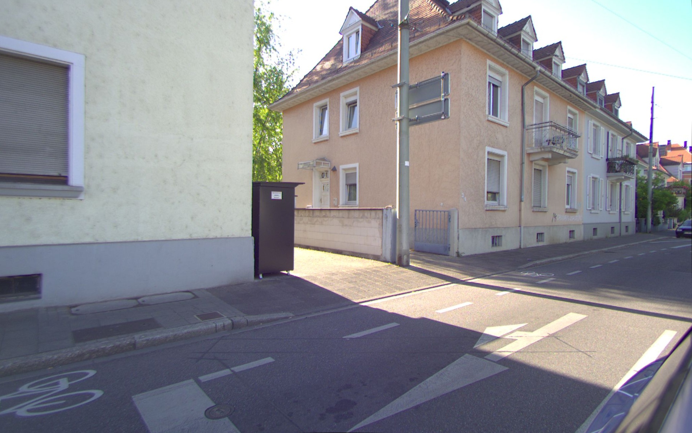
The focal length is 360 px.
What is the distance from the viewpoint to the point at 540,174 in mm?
16806

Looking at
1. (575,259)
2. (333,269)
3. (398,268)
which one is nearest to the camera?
(333,269)

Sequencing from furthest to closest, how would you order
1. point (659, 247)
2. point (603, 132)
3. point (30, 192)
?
point (603, 132) → point (659, 247) → point (30, 192)

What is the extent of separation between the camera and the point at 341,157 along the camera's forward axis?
16898 mm

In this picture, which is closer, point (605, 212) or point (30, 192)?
point (30, 192)

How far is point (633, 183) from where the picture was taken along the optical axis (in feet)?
90.1

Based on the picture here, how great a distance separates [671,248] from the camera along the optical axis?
16.1m

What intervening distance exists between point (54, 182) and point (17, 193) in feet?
1.68

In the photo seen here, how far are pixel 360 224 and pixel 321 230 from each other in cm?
203

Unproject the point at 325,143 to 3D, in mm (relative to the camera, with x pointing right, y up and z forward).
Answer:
(-775, 3320, 17820)

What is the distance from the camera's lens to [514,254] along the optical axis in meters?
12.5

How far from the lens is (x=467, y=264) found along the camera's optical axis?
1033 cm

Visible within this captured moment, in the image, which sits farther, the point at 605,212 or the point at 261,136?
the point at 261,136

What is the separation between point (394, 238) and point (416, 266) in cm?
93

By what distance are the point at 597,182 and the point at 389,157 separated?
52.7 feet

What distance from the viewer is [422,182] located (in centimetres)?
1333

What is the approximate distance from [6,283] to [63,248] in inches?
116

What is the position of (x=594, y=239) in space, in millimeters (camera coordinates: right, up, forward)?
(14040, -1437, 19818)

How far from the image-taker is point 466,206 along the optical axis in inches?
486

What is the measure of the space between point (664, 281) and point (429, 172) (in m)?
7.04

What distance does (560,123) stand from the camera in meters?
14.8

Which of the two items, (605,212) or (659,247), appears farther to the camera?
(605,212)

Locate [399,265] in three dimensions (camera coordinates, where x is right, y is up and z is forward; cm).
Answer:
(153, -134, 940)
